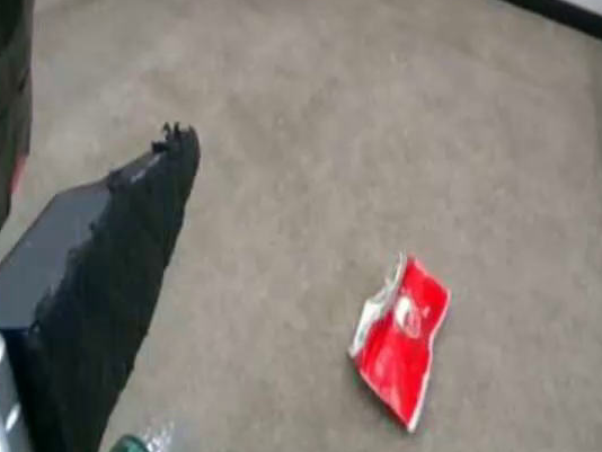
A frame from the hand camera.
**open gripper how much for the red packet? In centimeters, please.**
A gripper closing on the red packet needs an opening of about 8.8 cm.

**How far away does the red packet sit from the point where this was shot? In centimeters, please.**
The distance between the camera and the red packet comes out to 58.5 cm.

